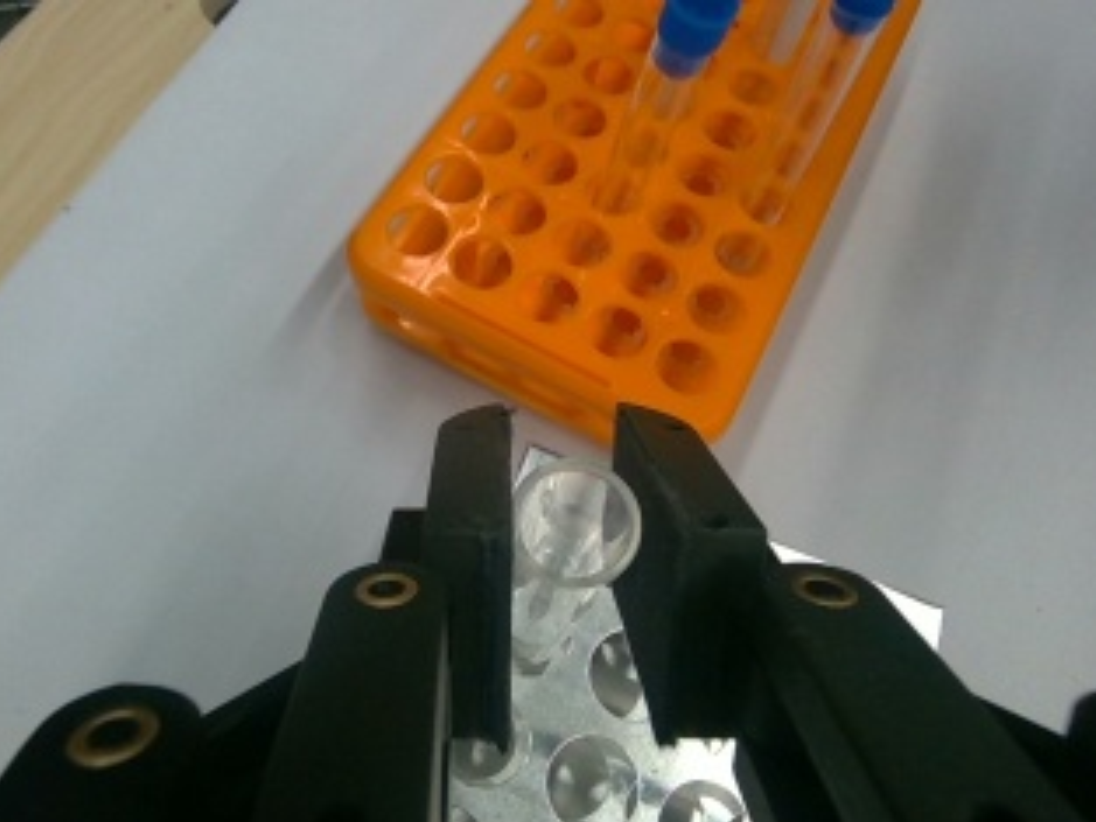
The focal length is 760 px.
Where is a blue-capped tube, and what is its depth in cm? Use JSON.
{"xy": [632, 162], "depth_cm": 22.7}
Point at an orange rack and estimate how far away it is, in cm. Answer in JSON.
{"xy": [597, 309], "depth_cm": 22.2}
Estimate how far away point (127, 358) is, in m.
0.263
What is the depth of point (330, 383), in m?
0.263
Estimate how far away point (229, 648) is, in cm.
22.8
